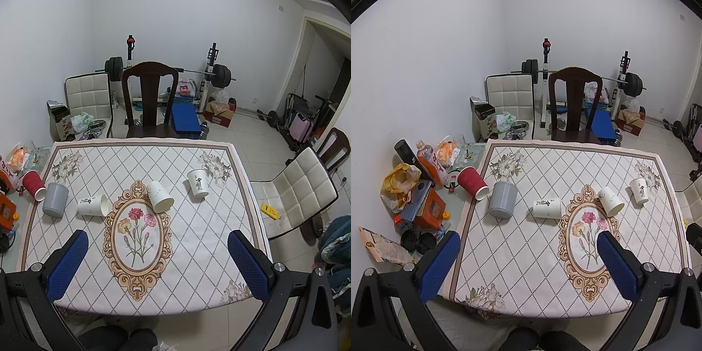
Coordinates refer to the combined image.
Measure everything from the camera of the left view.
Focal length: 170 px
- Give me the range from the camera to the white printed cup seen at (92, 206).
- Approximately 45 centimeters.
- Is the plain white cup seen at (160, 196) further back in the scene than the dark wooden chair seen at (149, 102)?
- No.
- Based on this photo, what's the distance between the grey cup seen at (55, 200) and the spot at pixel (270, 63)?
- Approximately 297 centimeters.
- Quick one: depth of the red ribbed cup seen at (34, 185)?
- Approximately 45 centimeters.
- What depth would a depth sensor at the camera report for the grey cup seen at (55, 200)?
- Approximately 43 centimeters.
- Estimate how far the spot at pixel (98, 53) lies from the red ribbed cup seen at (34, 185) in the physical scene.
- Approximately 199 centimeters.
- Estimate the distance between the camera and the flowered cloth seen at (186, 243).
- Approximately 49 centimeters.
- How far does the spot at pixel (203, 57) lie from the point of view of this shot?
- Approximately 181 centimeters.
